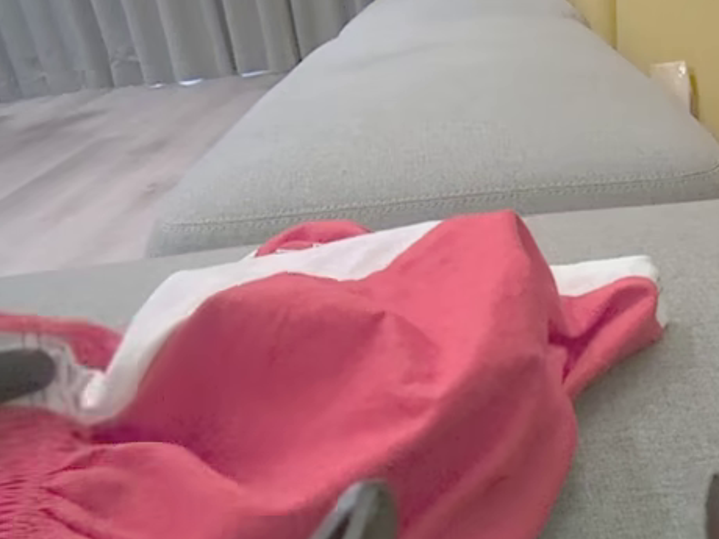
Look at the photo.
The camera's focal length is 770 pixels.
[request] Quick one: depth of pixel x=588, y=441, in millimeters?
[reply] 248 millimeters from the camera.
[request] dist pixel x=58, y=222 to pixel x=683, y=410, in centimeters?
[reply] roughly 206.1 centimeters
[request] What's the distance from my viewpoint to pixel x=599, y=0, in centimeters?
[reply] It's roughly 172.5 centimeters from the lens.
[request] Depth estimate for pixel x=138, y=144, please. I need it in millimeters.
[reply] Pixel x=138, y=144 sits about 2895 millimeters away.
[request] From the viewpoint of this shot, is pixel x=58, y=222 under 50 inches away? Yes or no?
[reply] no
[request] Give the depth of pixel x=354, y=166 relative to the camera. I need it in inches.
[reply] The camera is 29.6 inches from pixel x=354, y=166.
